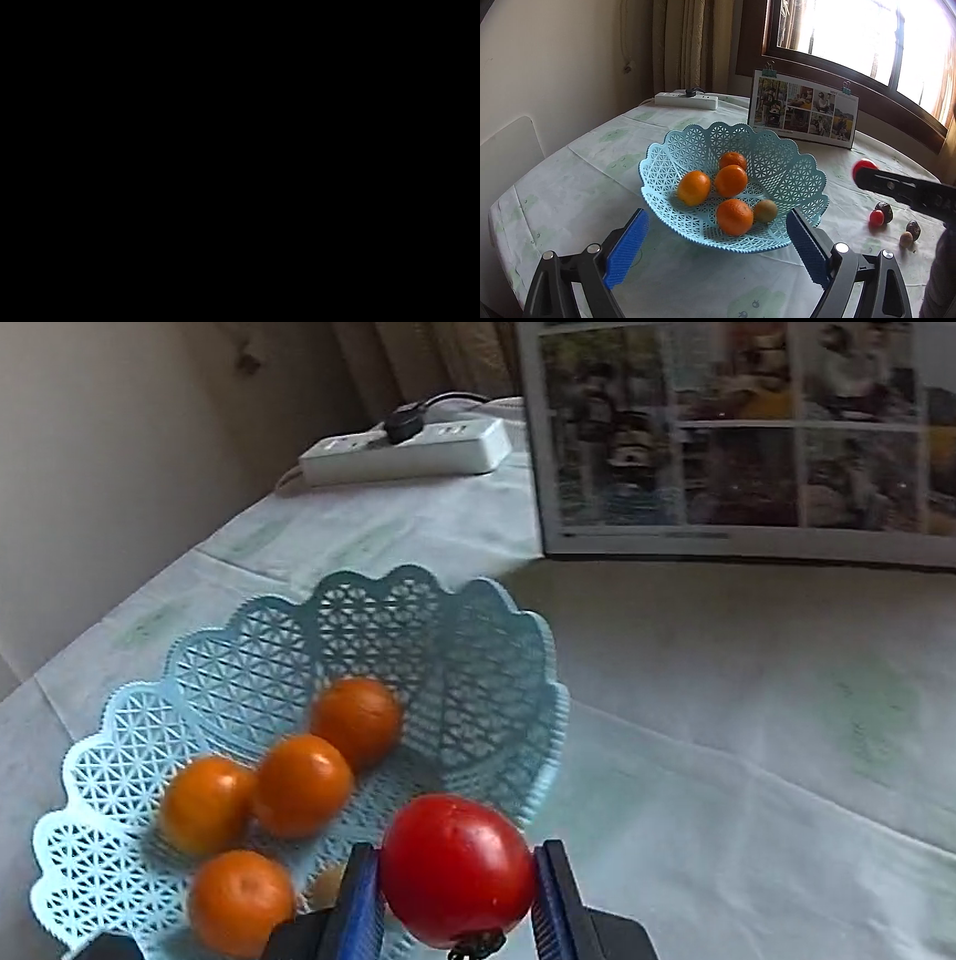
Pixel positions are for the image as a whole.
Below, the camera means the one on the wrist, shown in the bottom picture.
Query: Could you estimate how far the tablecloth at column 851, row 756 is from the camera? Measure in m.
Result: The tablecloth at column 851, row 756 sits about 0.224 m away.
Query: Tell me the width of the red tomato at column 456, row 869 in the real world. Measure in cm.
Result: I'd estimate 2.7 cm.
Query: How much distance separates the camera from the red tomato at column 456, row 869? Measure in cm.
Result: It's 10.5 cm away.
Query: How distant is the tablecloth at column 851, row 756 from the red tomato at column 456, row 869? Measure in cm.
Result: I'd say 18.9 cm.
